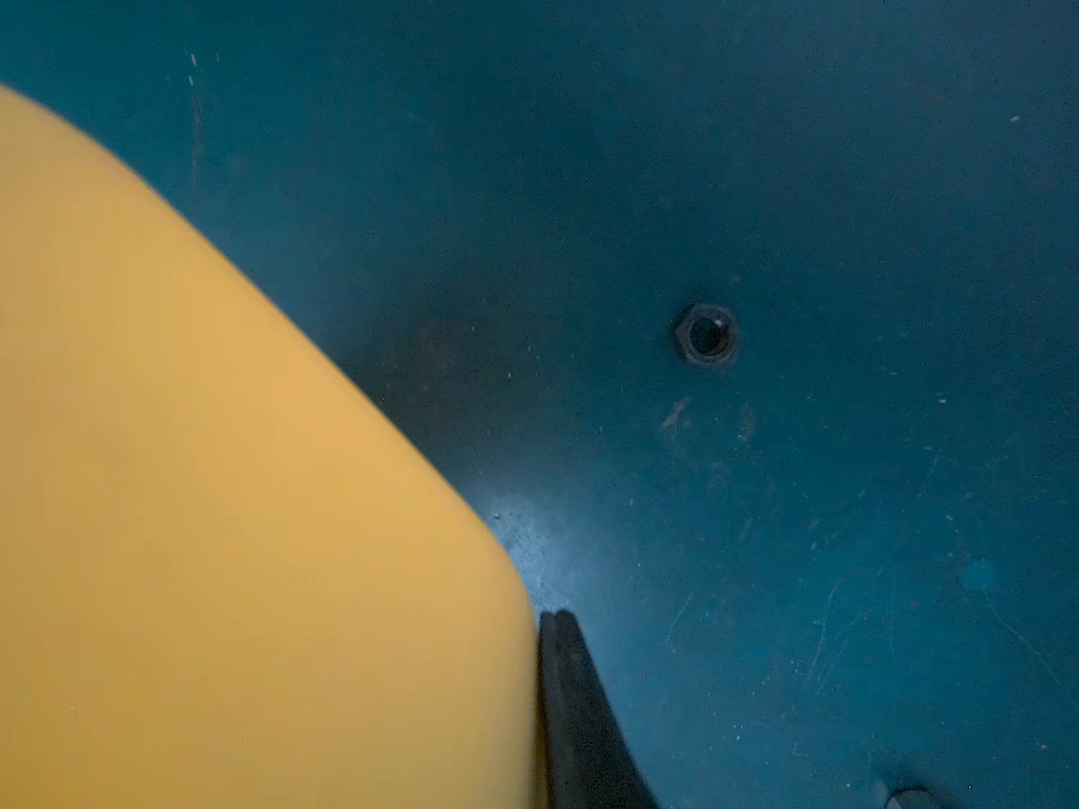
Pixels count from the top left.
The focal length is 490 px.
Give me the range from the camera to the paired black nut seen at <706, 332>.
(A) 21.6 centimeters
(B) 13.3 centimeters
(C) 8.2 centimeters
(A)

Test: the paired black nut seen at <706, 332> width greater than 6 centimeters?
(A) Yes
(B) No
(B)

